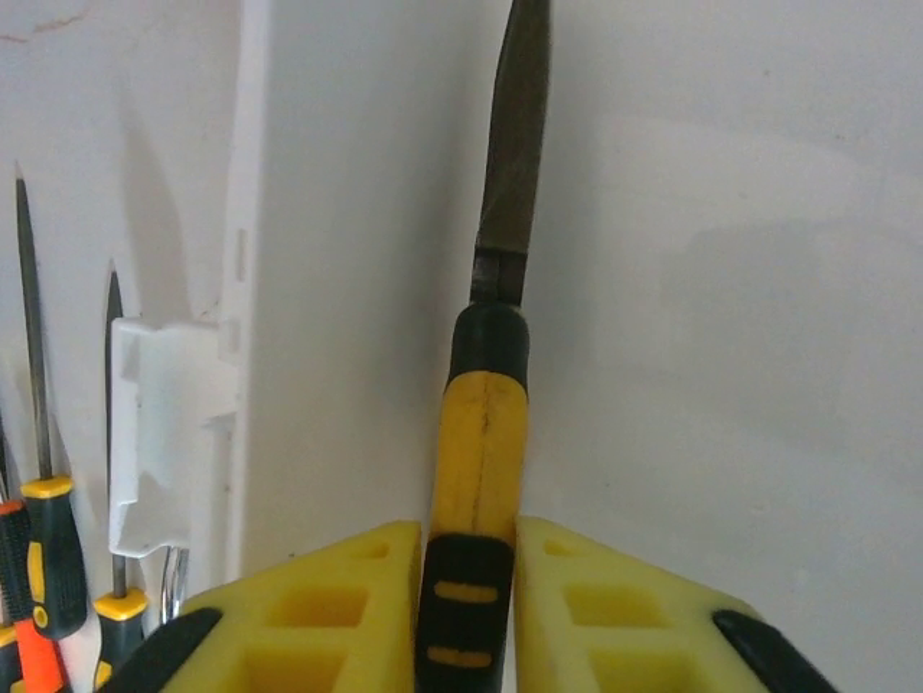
The orange-and-black screwdriver @ column 55, row 555 would fall on which page of a book spread, left or right, if the image is printed as-is? Left.
From the camera's view, if the gripper moved a little leftward, would the space between it and the thin dark shaft @ column 23, row 223 get smaller or larger? Smaller.
A puck slides from the orange-and-black screwdriver @ column 55, row 555 horizontally toward the left border of the image. Will it go over the image's central vertical line? No.
